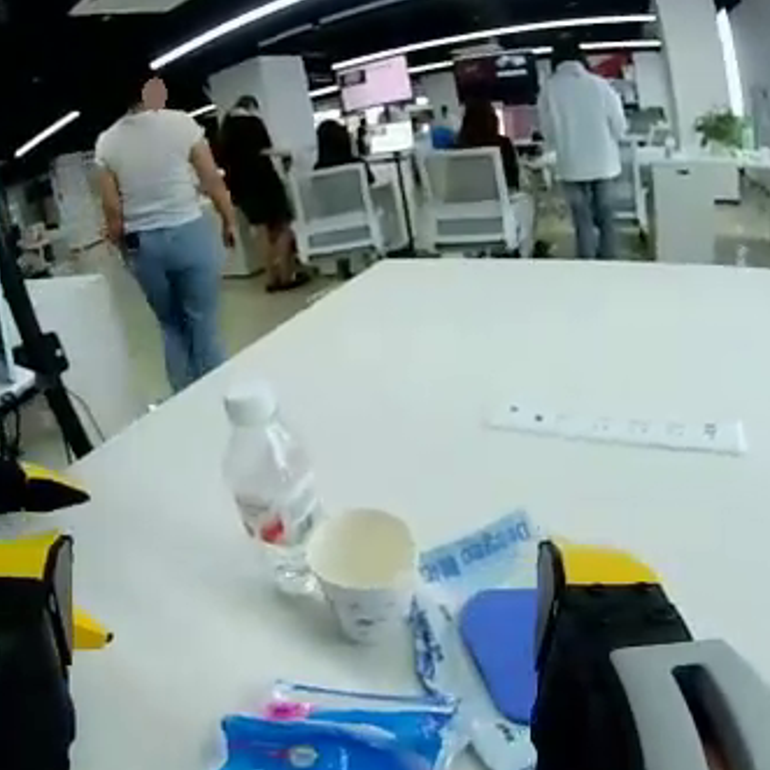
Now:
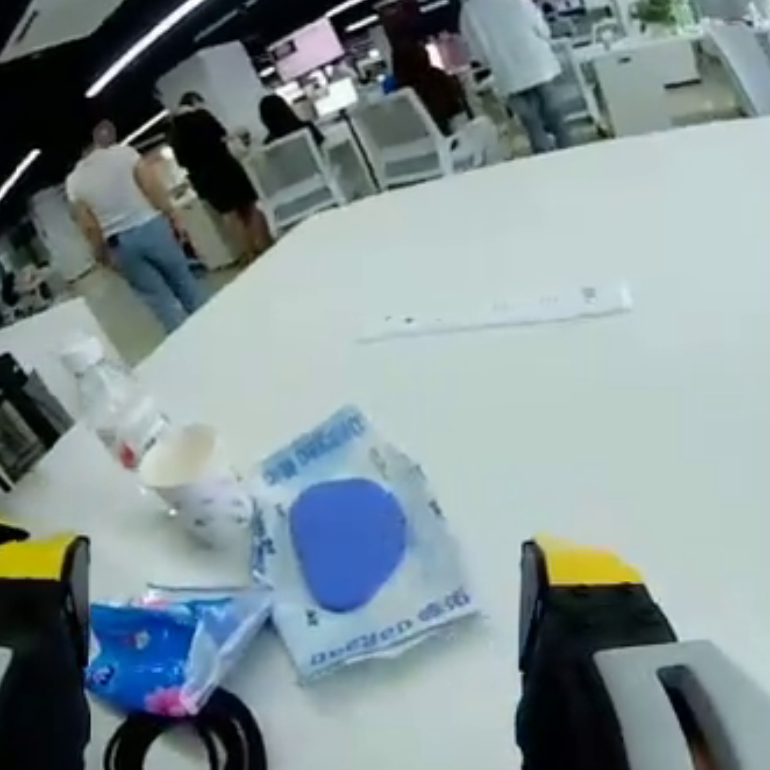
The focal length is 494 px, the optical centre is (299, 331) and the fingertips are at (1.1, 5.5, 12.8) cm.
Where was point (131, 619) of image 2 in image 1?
[289, 734]
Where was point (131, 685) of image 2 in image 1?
out of view
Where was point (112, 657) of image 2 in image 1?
[251, 769]
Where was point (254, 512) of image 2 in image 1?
[414, 612]
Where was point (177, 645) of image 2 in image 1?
out of view
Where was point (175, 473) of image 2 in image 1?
[361, 572]
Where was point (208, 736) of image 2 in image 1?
out of view
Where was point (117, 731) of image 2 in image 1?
out of view
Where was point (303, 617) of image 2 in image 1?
[498, 734]
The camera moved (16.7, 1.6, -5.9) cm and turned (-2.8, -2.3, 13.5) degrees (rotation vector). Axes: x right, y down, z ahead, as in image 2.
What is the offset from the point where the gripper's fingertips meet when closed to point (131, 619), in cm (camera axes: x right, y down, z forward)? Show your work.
Match in image 1: (289, 734)
Lens distortion: too large to triangulate
Estimated depth ≈ 27.7 cm
Right of the camera ≈ -11.3 cm
Down from the camera ≈ 19.4 cm
From the fingertips = (right, down, depth) - fingertips = (-11.3, 19.4, 27.7) - (1.1, 5.5, 12.8) = (-12.4, 13.9, 14.9) cm
Is that point where the fingertips would close? no
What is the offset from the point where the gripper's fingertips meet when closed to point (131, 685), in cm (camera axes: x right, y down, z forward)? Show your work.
Match in image 1: out of view, so can't triangulate
Estimated depth ≈ 23.5 cm
Right of the camera ≈ -10.4 cm
Down from the camera ≈ 22.0 cm
From the fingertips = (right, down, depth) - fingertips = (-10.4, 22.0, 23.5) - (1.1, 5.5, 12.8) = (-11.5, 16.5, 10.7) cm
Is that point where the fingertips would close? no
